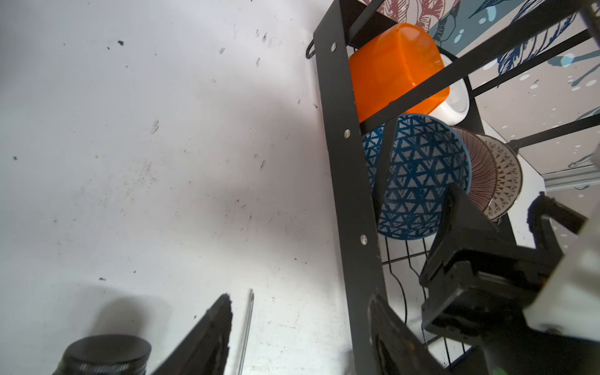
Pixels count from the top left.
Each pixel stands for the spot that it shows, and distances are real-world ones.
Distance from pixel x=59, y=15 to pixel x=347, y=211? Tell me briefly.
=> Close to 28.7 cm.
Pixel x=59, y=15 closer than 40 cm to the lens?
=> Yes
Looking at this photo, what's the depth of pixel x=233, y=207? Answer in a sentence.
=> Its depth is about 19.9 cm.
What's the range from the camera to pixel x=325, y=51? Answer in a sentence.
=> Pixel x=325, y=51 sits about 24.6 cm away.
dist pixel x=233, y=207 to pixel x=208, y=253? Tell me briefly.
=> Somewhere around 4.3 cm.
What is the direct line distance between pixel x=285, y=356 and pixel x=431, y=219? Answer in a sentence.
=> The distance is about 17.8 cm.
